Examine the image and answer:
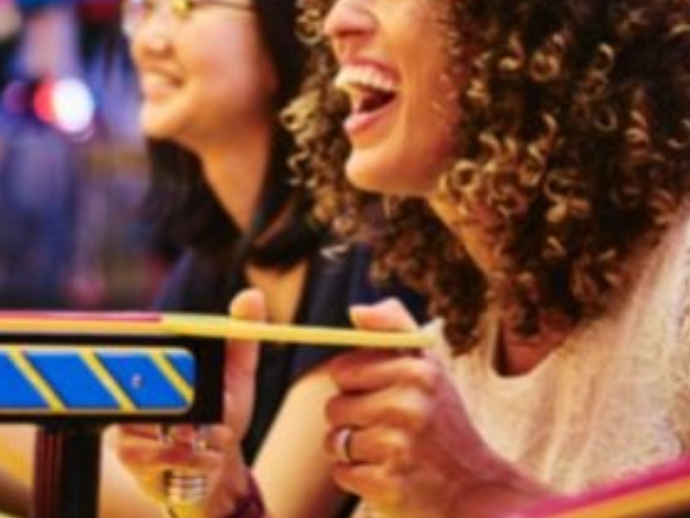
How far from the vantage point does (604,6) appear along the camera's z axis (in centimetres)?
216

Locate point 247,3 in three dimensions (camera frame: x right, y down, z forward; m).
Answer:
(-0.14, -0.36, 3.15)

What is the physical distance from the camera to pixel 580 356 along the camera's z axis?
2196mm

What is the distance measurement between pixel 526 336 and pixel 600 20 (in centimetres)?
33

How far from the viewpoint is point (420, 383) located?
173cm

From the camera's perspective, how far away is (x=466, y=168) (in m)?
2.16

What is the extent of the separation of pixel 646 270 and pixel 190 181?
1.27 metres

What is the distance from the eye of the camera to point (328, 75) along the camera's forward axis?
2594 millimetres

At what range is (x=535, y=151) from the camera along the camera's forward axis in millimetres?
2112

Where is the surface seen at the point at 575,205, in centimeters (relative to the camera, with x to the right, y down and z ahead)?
(21, -5, 212)

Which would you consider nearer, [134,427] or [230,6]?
[134,427]

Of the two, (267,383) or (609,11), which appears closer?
(609,11)

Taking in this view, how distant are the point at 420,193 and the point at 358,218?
33 cm

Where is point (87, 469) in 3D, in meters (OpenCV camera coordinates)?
(-0.19, 0.15, 1.64)

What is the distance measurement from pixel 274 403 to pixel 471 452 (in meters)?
1.18

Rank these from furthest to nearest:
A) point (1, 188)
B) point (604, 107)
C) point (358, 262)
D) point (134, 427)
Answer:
1. point (1, 188)
2. point (358, 262)
3. point (604, 107)
4. point (134, 427)

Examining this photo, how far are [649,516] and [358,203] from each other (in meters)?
1.61

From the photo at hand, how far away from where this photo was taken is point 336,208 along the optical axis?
8.66 ft

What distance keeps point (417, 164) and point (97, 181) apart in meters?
12.2

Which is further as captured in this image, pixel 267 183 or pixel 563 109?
pixel 267 183

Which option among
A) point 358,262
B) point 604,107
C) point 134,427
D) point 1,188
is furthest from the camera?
point 1,188

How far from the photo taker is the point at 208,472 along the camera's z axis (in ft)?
6.29

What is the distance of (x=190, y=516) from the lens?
2.02 m
